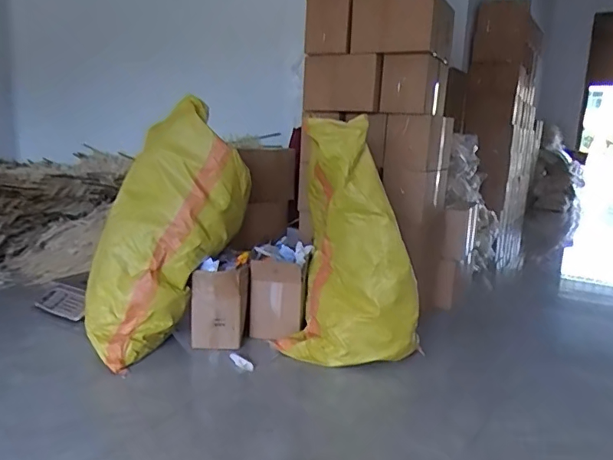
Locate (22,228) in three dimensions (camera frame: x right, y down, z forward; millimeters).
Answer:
(-1453, -6, 2565)

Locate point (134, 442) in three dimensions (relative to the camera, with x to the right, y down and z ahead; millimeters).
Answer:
(-476, 588, 1386)

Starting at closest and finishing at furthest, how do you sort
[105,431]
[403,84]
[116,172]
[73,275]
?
[105,431] → [403,84] → [73,275] → [116,172]

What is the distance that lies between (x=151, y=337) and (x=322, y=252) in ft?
2.173

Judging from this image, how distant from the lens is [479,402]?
1502mm

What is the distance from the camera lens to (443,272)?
2.210 m

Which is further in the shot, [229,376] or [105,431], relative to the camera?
[229,376]

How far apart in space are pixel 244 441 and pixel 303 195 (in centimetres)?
91.7

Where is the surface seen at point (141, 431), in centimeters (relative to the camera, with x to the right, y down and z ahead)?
(-47.8, 58.2, 145.0)

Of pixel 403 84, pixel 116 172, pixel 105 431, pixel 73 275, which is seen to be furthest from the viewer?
pixel 116 172

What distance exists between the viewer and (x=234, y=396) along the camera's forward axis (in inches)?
63.04

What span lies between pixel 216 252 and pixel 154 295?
0.860 ft

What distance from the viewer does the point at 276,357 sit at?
178.6 centimetres

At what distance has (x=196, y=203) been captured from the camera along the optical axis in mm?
1613

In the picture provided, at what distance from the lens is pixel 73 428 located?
1.405 meters

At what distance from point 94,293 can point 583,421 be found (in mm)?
1595

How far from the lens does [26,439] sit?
1.332 metres

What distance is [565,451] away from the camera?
1.322 meters

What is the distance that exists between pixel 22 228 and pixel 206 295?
1398 mm

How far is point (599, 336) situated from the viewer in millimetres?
2421

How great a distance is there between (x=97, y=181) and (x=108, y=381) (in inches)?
55.66

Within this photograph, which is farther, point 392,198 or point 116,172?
point 116,172

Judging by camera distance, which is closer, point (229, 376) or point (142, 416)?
point (142, 416)
